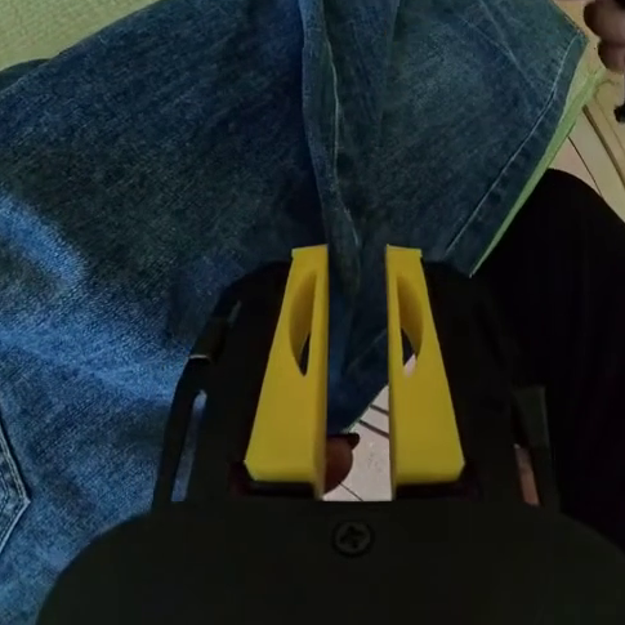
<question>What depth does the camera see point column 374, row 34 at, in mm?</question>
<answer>Around 255mm.</answer>
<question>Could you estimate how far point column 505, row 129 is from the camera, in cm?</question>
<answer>Around 32.3cm.</answer>
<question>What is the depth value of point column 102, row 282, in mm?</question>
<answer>Around 190mm.</answer>
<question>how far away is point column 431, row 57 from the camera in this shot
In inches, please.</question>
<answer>Around 11.8in.</answer>
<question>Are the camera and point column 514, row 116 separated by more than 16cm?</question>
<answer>Yes.</answer>
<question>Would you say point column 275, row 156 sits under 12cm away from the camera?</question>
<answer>No.</answer>
